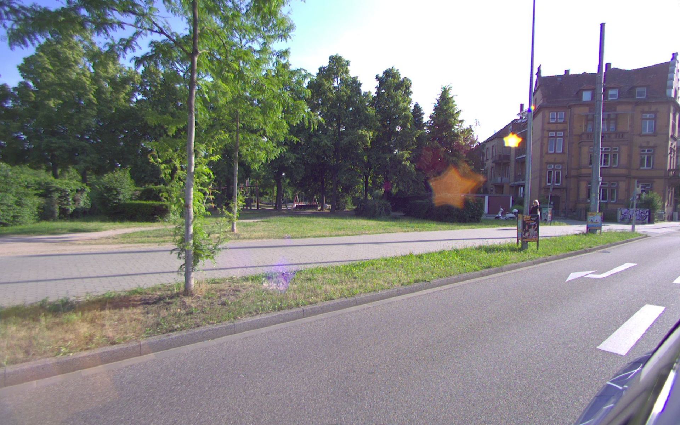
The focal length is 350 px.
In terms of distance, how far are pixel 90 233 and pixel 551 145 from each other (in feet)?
171

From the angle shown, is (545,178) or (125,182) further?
(545,178)

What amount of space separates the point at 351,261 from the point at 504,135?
61.7m

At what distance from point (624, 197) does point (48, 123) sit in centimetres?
5242

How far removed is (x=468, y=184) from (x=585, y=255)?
49087 millimetres

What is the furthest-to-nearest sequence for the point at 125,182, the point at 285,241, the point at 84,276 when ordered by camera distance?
the point at 125,182 → the point at 285,241 → the point at 84,276

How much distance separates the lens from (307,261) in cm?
792

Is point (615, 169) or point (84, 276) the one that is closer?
point (84, 276)

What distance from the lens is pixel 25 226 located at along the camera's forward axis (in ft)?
41.3

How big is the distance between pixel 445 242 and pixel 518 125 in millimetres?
55092

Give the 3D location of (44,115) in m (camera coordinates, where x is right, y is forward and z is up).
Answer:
(-19.49, 23.57, 6.00)

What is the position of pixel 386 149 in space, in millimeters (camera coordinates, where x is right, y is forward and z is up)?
(4419, 30362, 4904)

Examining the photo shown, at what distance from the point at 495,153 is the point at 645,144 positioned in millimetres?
24306

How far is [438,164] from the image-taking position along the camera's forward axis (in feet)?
105

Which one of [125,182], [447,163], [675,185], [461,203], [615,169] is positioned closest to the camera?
[125,182]

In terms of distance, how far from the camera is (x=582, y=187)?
129ft

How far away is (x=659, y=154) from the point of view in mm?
38029

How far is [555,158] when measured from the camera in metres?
41.2

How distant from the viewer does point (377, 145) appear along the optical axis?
30941 mm

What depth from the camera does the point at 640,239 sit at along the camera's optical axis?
18.1m

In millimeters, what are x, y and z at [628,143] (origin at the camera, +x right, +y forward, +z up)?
(31146, 37436, 6646)

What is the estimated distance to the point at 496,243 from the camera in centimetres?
1212

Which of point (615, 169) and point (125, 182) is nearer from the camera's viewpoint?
point (125, 182)
